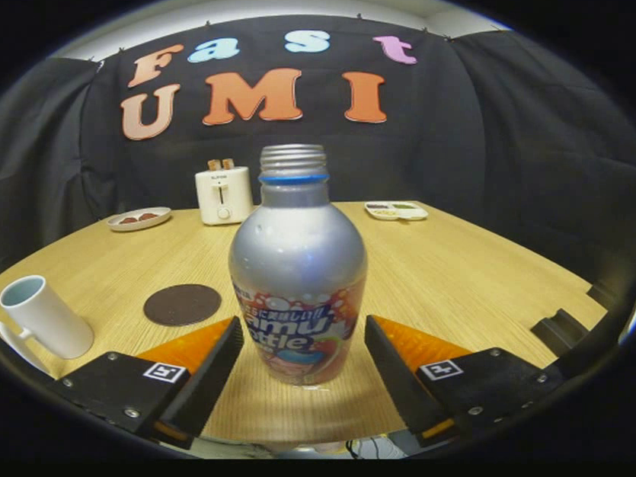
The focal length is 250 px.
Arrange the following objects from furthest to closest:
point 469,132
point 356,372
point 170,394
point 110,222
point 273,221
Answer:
point 469,132 > point 110,222 > point 356,372 > point 273,221 > point 170,394

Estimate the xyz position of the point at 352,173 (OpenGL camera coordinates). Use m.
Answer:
(0.121, 0.256, -0.828)

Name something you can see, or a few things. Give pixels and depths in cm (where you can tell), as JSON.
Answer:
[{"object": "plate", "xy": [139, 219]}, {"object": "bottle", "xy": [298, 272], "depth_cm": 9.5}, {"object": "table", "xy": [472, 272], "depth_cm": 31.9}, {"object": "toaster", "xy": [223, 194], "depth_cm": 54.5}, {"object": "tray", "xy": [396, 211], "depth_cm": 63.8}]

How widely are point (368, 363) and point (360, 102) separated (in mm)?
865

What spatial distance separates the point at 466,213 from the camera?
0.877 m

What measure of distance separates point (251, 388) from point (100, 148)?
99.3 cm

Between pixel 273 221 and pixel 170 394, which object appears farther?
pixel 273 221

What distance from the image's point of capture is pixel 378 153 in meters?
0.810

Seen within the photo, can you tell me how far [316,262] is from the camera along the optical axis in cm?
9.6

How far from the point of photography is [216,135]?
2.368 ft

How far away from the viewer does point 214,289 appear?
0.291 m

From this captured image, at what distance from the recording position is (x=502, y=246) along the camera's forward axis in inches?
15.98

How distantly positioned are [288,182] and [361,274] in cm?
5.6

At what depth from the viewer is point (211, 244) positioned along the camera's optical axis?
0.453 meters

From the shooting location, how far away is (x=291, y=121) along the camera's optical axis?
739 millimetres

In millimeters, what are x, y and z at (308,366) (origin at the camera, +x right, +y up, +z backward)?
(-4, -85, -128)

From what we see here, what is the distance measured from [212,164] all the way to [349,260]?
22.83 inches

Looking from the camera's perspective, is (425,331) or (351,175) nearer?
(425,331)
